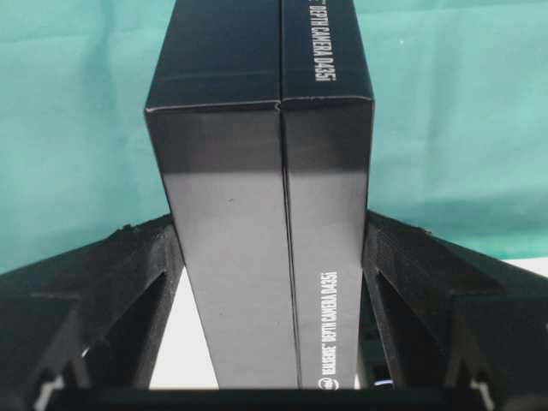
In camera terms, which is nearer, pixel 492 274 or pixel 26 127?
pixel 492 274

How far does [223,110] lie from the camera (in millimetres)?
115

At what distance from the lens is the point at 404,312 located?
0.440 feet

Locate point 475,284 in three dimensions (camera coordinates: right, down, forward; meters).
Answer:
(0.038, 0.015, 0.099)

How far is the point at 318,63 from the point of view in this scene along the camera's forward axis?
0.123m

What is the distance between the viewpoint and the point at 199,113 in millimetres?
116

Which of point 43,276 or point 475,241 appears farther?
point 475,241

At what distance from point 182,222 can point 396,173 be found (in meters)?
0.378

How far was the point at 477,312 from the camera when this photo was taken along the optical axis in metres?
0.090

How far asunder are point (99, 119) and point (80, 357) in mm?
391

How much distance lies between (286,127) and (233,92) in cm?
1.4

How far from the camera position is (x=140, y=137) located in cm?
46.6

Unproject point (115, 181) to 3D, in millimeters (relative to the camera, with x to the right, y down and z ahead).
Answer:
(-134, -17, 486)

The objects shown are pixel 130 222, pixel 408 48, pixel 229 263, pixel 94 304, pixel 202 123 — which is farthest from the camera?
pixel 130 222

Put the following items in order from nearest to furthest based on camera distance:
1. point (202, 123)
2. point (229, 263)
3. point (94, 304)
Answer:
point (94, 304), point (202, 123), point (229, 263)

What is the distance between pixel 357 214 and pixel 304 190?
1.6 centimetres

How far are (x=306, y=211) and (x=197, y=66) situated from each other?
0.146ft

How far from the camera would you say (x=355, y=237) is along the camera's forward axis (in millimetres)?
144

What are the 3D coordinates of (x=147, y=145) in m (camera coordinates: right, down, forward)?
(-0.101, -0.048, 0.470)

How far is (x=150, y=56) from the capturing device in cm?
43.2

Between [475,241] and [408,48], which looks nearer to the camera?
[408,48]

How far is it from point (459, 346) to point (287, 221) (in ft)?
0.187

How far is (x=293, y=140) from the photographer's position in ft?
0.398
